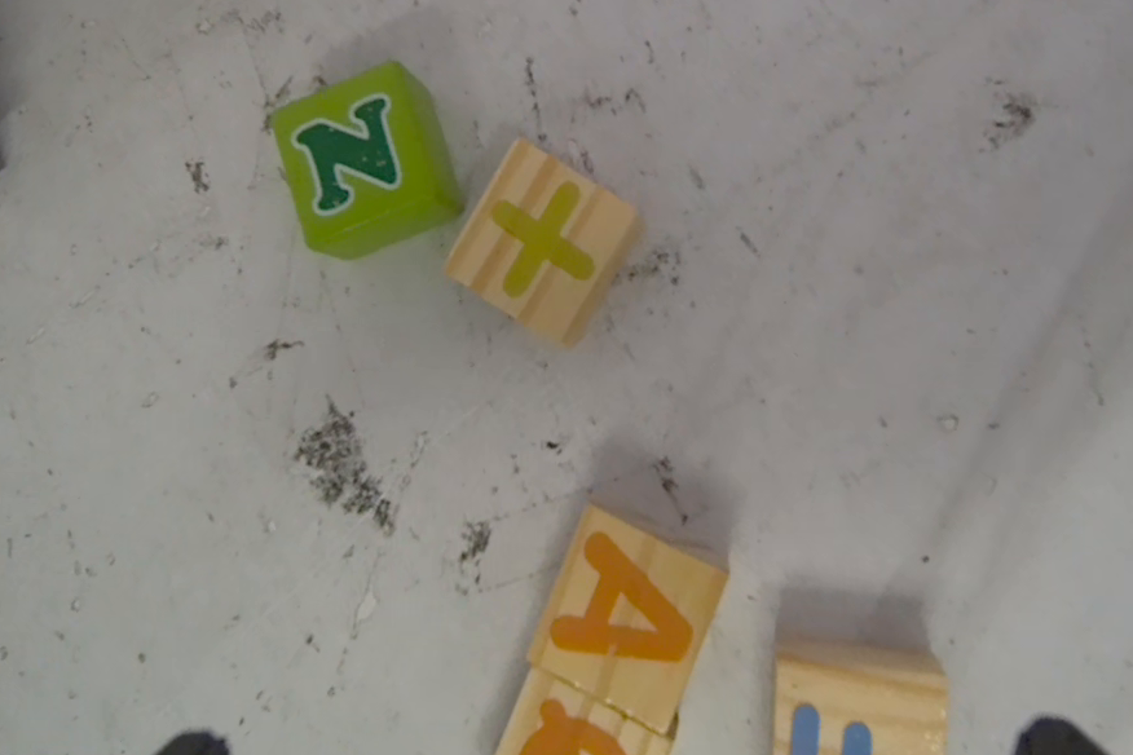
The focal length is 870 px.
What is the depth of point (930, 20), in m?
0.18
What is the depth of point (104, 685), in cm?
19.1
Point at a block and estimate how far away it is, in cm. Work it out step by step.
Location: (855, 697)
Endpoints: (773, 746), (944, 753)
Span in pixels = √((944 − 773)² + (753 − 746)²) = 171 px
Physical span ≈ 3.0 cm
Distance = focal length × physical span ÷ span in pixels = 870 × 3.0 ÷ 171 = 15.3 cm
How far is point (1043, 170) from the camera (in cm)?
17.5
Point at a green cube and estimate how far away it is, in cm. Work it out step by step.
Location: (364, 148)
Endpoints: (292, 193), (442, 133)
Span in pixels = √((442 − 292)² + (193 − 133)²) = 162 px
Physical span ≈ 3.2 cm
Distance = focal length × physical span ÷ span in pixels = 870 × 3.2 ÷ 162 = 17.2 cm
